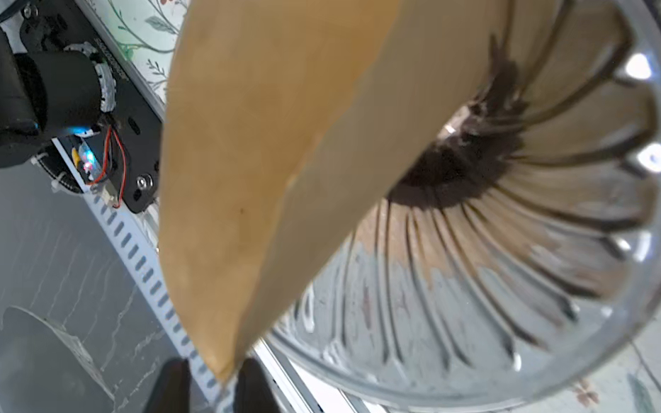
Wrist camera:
[request] Would you say the surface at (x=118, y=195) or the surface at (x=161, y=33) is farther from the camera?
A) the surface at (x=118, y=195)
B) the surface at (x=161, y=33)
[reply] A
[request] Would you say the surface at (x=25, y=76) or the surface at (x=105, y=207) is farther from the camera?
A) the surface at (x=105, y=207)
B) the surface at (x=25, y=76)
[reply] A
[request] Would you say the surface at (x=145, y=397) or the surface at (x=129, y=165) is farther from the camera?
A) the surface at (x=145, y=397)
B) the surface at (x=129, y=165)
[reply] A
[request] Estimate the camera's range to the surface at (x=132, y=242).
A) 26.5 cm
B) 37.6 cm
C) 13.2 cm
D) 18.8 cm
[reply] B
[request] Please compute the straight-line distance between the surface at (x=129, y=165) and the surface at (x=161, y=33).
A) 2.6 cm
B) 19.3 cm
C) 9.9 cm
D) 5.1 cm
[reply] C
[request] Find the real distance, not the image one, between the surface at (x=145, y=397) and the surface at (x=118, y=195).
A) 16.6 cm
B) 2.6 cm
C) 8.9 cm
D) 4.8 cm
[reply] A
[request] In three-dimensional space, how far apart are the surface at (x=25, y=76) and the surface at (x=105, y=207)?
A) 6.2 cm
B) 13.1 cm
[reply] B
